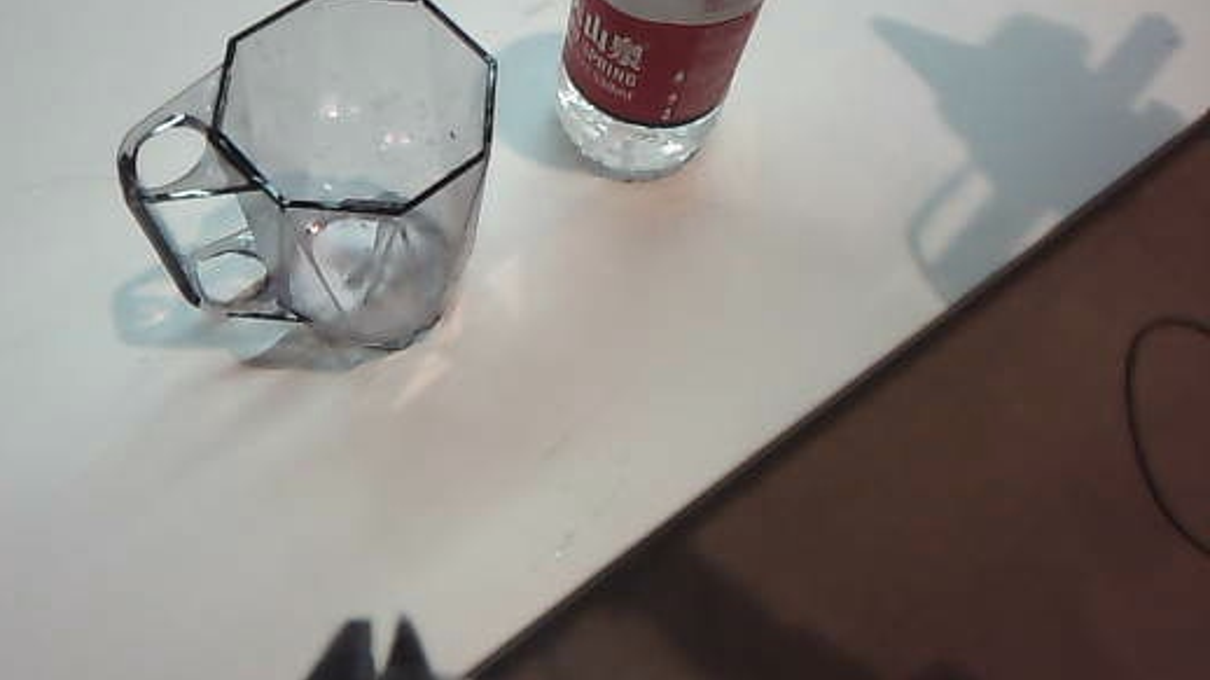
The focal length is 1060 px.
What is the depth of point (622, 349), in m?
0.38
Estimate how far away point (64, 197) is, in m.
0.40
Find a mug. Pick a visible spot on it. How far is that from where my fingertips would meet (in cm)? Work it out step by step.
Where the fingertips would meet: at (378, 664), depth ≈ 9.5 cm
Mug: at (339, 125), depth ≈ 35.2 cm
Ahead = object depth − fingertip depth = 35.2 − 9.5 = 25.7 cm
Right of the fingertips ≈ -3.8 cm
Down from the fingertips ≈ -7.6 cm
Distance = √(ahead² + right² + down²) = √(25.7² + (-3.8)² + (-7.6)²) = 27.1 cm
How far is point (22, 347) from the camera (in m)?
0.36
